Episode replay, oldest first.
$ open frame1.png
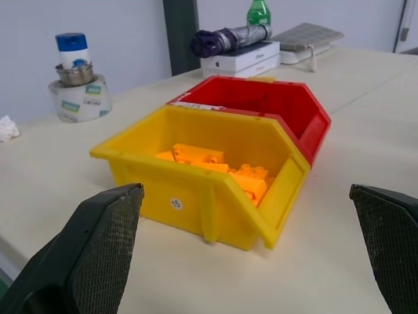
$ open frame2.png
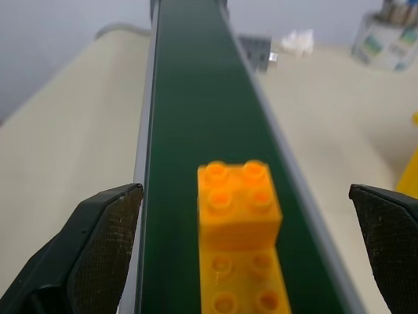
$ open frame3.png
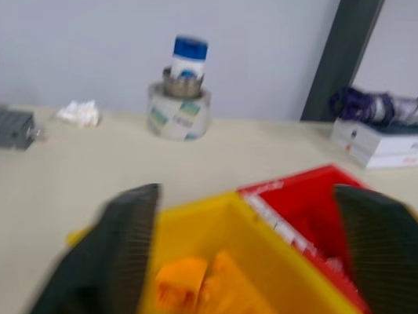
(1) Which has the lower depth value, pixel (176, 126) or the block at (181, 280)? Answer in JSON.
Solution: {"estimate": "block at (181, 280)"}
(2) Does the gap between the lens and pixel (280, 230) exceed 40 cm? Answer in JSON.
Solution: {"estimate": false}
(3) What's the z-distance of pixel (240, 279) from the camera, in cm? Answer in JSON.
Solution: {"estimate_cm": 22.3}
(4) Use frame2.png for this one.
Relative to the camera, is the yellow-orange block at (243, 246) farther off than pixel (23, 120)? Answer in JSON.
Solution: {"estimate": false}
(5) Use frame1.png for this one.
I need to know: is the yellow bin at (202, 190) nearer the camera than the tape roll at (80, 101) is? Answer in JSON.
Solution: {"estimate": true}
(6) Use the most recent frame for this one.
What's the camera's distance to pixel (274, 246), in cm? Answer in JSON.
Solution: {"estimate_cm": 20.0}
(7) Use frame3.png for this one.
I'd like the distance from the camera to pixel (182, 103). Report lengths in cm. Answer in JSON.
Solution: {"estimate_cm": 43.7}
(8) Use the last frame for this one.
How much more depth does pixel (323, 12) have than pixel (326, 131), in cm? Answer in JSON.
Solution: {"estimate_cm": 26.9}
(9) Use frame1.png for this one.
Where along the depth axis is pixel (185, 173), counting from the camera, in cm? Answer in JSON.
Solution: {"estimate_cm": 23.8}
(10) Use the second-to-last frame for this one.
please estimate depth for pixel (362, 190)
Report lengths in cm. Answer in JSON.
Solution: {"estimate_cm": 9.3}
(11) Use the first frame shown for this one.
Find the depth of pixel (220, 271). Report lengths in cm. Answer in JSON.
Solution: {"estimate_cm": 23.5}
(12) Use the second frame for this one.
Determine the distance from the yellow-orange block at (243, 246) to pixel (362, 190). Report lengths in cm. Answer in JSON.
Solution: {"estimate_cm": 4.6}
